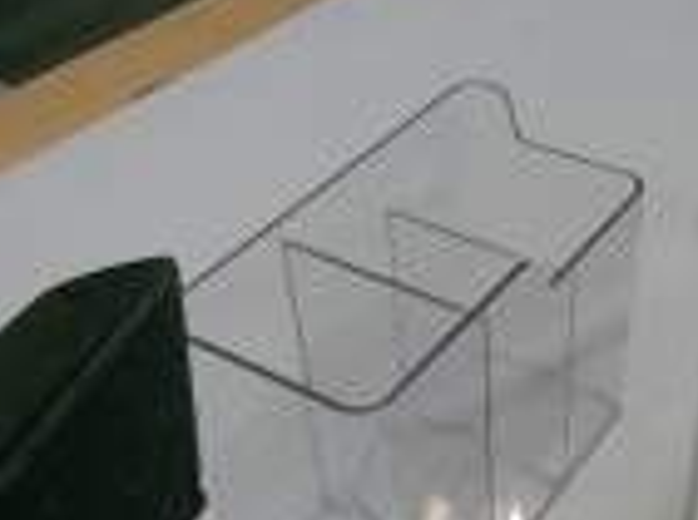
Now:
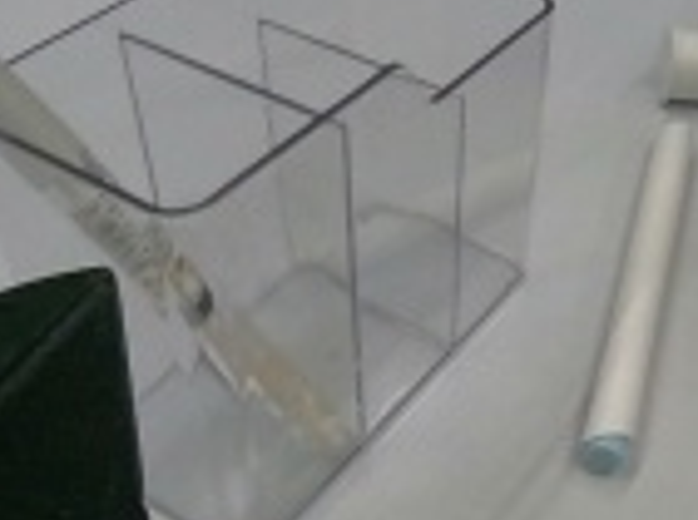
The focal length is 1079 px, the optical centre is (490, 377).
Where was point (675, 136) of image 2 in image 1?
out of view
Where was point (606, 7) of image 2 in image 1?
[669, 148]
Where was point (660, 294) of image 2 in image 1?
out of view
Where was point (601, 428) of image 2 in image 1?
out of view
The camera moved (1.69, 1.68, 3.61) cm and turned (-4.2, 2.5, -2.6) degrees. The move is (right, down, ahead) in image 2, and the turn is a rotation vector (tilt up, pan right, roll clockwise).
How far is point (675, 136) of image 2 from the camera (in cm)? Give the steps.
In image 1: out of view, so can't triangulate
Estimated depth ≈ 35.4 cm
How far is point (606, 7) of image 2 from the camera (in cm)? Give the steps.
In image 1: (669, 148)
Lens distortion: small
Corrected for the turn = (669, 148) rotated by (4.2, -2.5, 2.6) degrees = (636, 73)
Parallax in y = 73 - 7 = 66 px
Pixels from centre = 73 - 377 = -304 px
Depth = (focal length * move down - pixels from centre * move ahead) / parallax = (1079 * 1.68 - (-304) * 3.61) / 66 = (1812.72 - (-1097.44)) / 66 = 2910.16 / 66 = 44.1 cm
